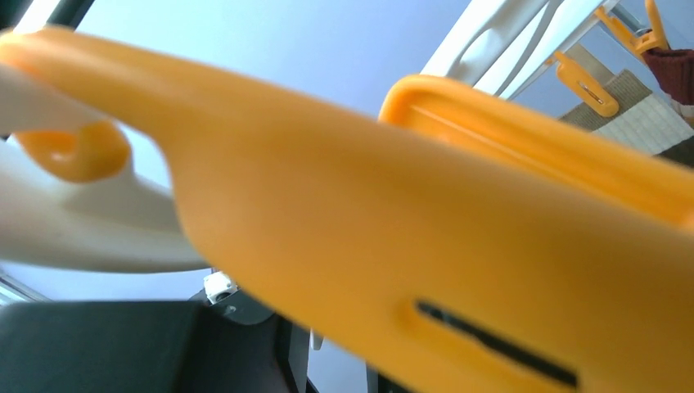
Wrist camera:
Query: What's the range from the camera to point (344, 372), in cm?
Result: 69.6cm
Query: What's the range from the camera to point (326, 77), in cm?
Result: 62.7cm
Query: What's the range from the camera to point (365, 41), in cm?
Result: 62.3cm
